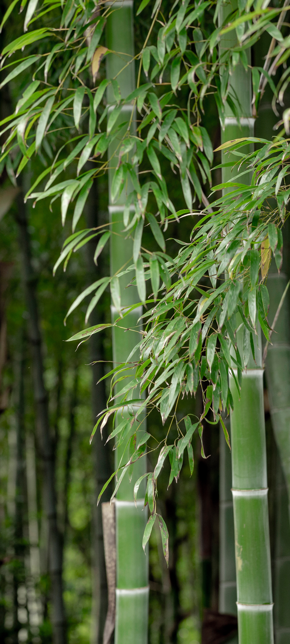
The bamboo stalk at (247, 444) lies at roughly 1.60 meters from the camera.
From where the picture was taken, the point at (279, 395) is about 1.92 meters away.
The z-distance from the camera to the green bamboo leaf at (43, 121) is 1.48 meters.
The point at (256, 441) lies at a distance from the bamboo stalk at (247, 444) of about 0.02 meters.
